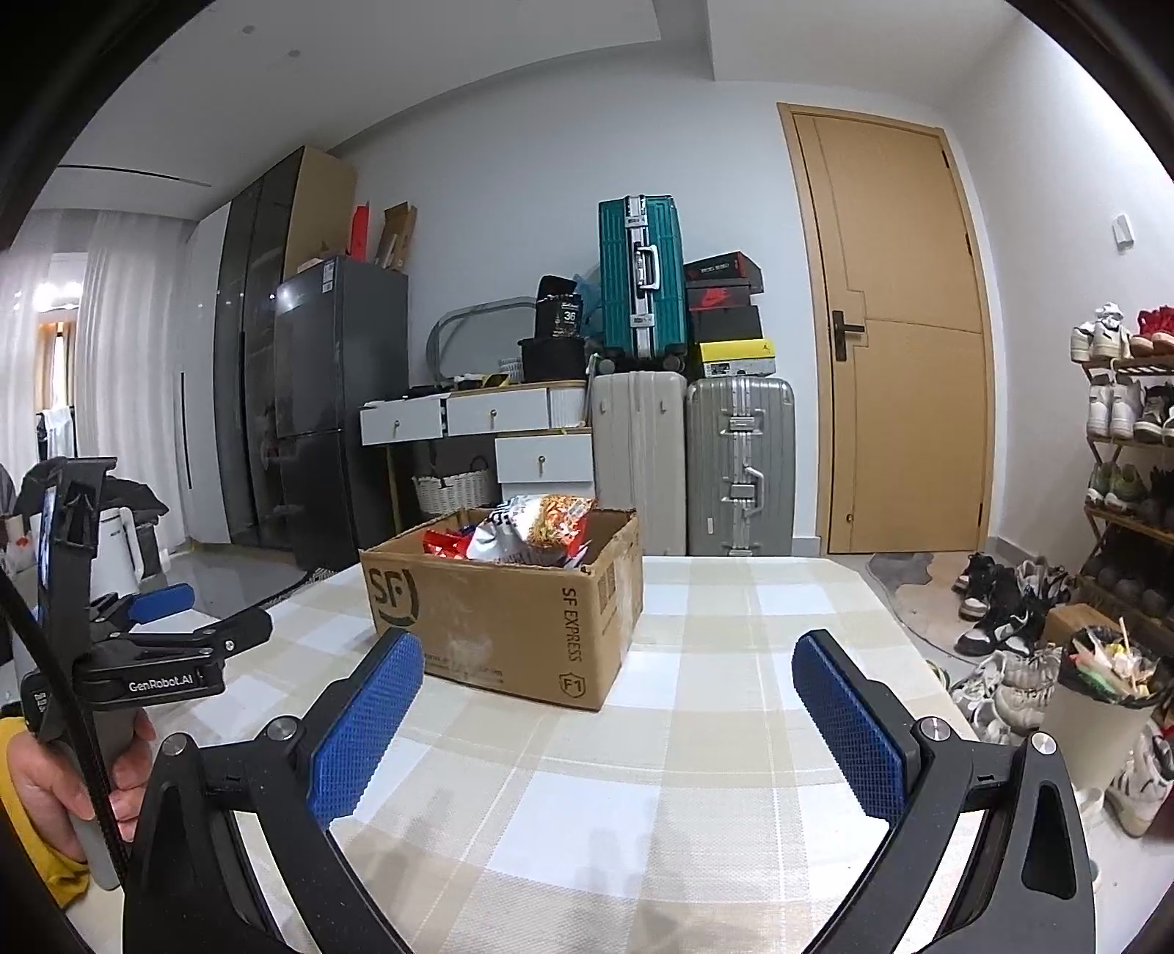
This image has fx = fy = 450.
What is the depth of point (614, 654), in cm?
34.6
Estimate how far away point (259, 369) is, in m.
1.994
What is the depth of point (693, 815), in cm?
20.7
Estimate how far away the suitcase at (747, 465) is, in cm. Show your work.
Real size ≈ 37.6 cm
Endpoints: (688, 466), (794, 465)
Apparent size = √((794 − 688)² + (466 − 465)²) = 106 px
Distance = focal length × real size / apparent size = 450 × 37.6 / 106 = 159.6 cm
